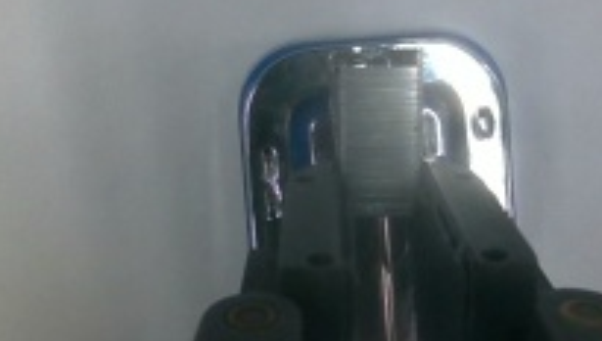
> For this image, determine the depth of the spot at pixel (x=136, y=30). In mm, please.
148 mm
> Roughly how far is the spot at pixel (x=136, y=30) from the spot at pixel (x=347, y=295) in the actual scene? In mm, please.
97 mm
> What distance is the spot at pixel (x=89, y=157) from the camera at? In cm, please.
14.9 cm
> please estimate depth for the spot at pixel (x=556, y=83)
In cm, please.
13.8 cm
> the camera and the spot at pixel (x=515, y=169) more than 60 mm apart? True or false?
True
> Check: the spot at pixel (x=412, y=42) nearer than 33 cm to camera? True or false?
True
